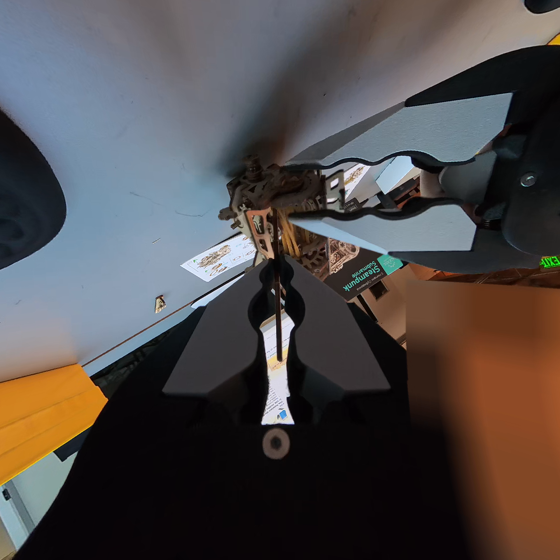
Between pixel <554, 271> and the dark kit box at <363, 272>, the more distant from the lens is pixel <554, 271>.
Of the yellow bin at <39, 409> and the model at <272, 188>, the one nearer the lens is the model.
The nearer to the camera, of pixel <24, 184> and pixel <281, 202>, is pixel <24, 184>.
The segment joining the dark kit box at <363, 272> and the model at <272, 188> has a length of 37.3 cm.
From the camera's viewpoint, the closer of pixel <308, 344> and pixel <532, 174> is pixel <308, 344>.
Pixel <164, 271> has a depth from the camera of 23.7 cm.
